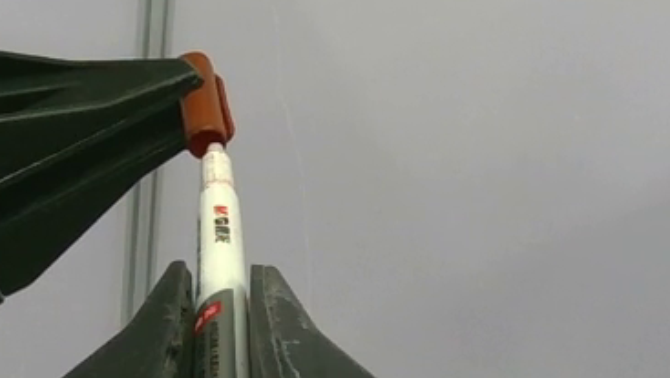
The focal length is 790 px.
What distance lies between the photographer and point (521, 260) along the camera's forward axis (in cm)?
77.6

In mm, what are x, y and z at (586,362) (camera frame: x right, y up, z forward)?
(226, -159, 759)

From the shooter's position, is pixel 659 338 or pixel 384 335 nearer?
pixel 659 338

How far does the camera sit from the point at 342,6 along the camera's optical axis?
0.840 metres

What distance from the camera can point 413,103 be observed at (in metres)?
0.812

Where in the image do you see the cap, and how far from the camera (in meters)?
(201, 103), 0.219 meters

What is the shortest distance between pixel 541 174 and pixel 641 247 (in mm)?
106

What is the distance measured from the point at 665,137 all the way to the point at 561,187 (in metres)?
0.095

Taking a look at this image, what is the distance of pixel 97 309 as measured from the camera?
3.006ft

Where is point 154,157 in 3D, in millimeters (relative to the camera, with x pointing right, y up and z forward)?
(-53, 9, 226)

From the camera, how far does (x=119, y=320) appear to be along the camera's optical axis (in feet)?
3.132

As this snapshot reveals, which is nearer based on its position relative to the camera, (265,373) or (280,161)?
(265,373)

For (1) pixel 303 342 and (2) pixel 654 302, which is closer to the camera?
(1) pixel 303 342

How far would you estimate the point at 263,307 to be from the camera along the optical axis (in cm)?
11.8

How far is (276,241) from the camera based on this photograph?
891 millimetres

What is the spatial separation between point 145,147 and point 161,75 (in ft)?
0.069

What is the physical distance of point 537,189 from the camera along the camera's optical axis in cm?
76.7

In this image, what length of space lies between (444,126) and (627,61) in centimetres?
17.2
